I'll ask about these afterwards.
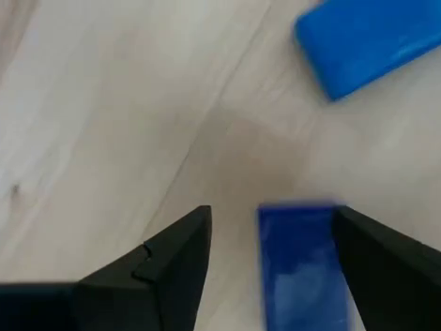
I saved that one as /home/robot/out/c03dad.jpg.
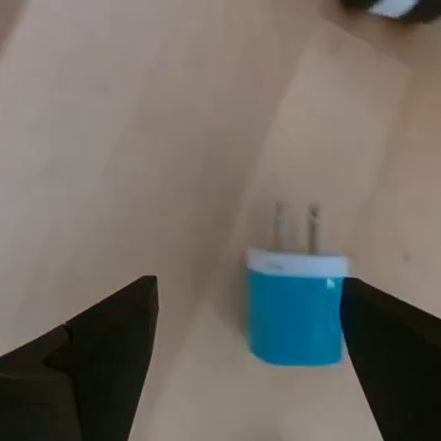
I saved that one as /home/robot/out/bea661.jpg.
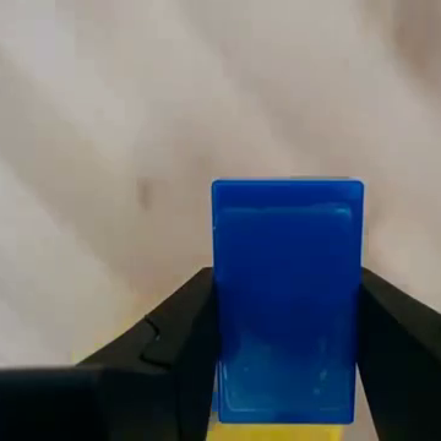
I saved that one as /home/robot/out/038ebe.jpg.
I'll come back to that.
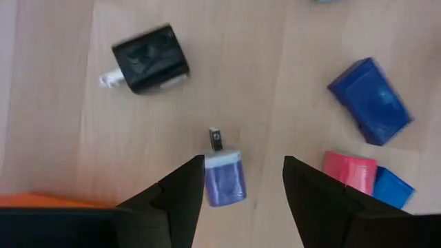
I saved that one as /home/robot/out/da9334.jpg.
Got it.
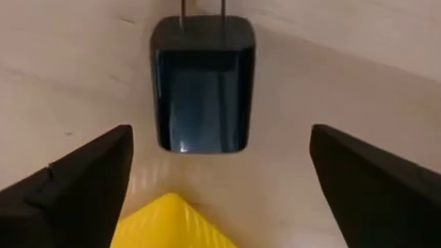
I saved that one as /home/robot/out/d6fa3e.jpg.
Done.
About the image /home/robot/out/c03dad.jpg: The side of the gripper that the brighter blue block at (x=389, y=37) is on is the right.
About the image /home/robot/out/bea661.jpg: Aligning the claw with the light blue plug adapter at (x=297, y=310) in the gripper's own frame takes 1.6 cm right and 1.0 cm down.
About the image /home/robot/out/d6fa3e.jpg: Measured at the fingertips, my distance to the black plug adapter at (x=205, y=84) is 2.2 cm.
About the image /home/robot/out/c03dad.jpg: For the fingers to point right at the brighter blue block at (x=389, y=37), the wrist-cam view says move up.
